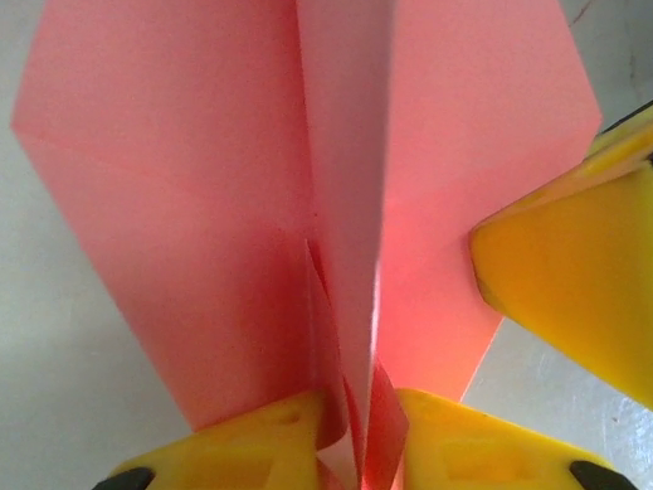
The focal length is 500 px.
> Find out if the point at 34,171 is farther than 0.19m from the camera
Write 1 for yes and 0 for no.
0
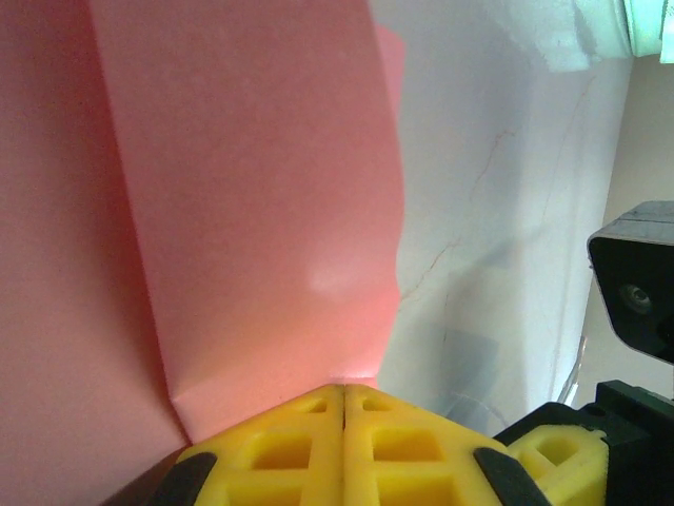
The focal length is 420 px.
> Find out if the paper located at 263,232 is farther than 0.17m from the camera
Write 1 for yes and 0 for no.
0
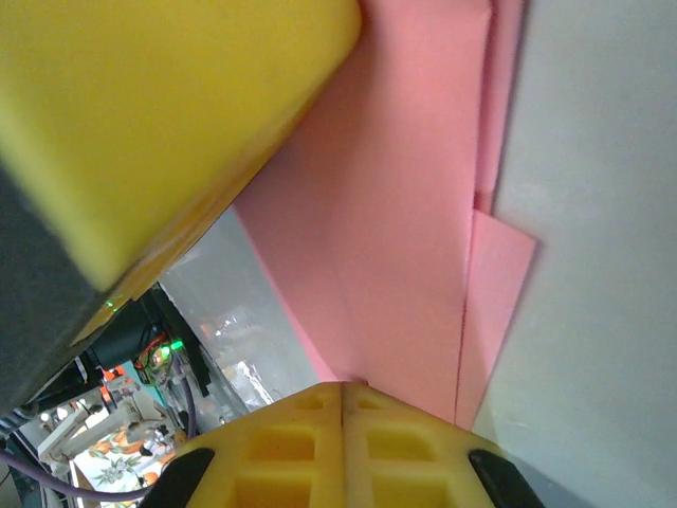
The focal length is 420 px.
> Find out if the paper located at 402,245 is farther than 0.081m from the camera
Write 1 for yes and 0 for no.
0
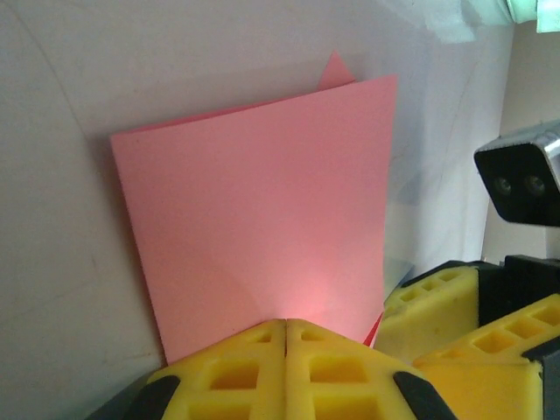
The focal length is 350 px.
> Find out if the folded pink sheet located at 262,210 is farther than 0.2m from the camera
Write 1 for yes and 0 for no.
0
